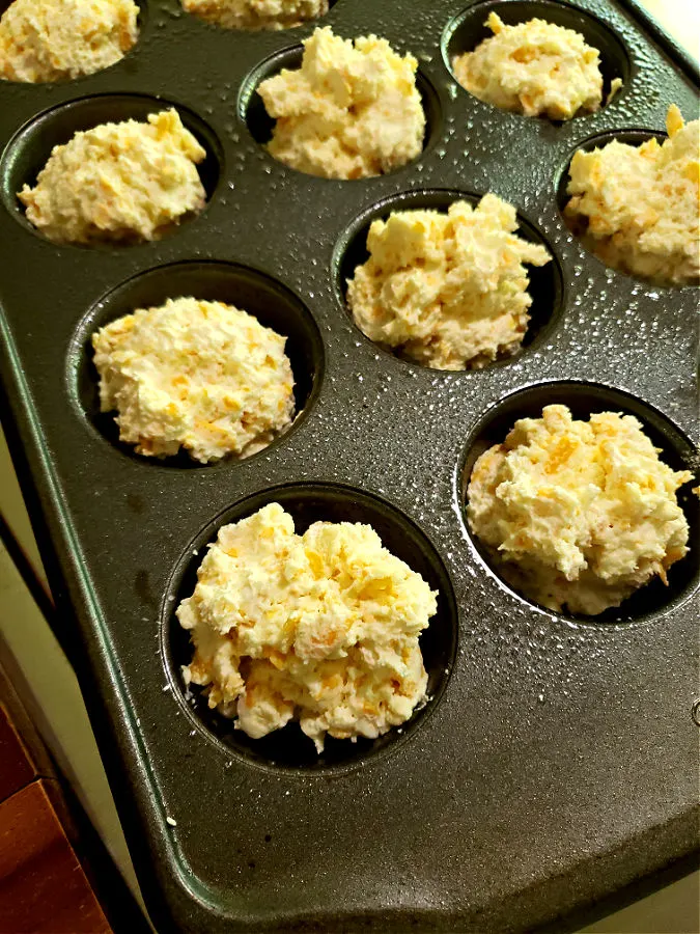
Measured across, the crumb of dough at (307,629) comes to 0.060 metres.
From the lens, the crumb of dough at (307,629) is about 0.263 metres away.
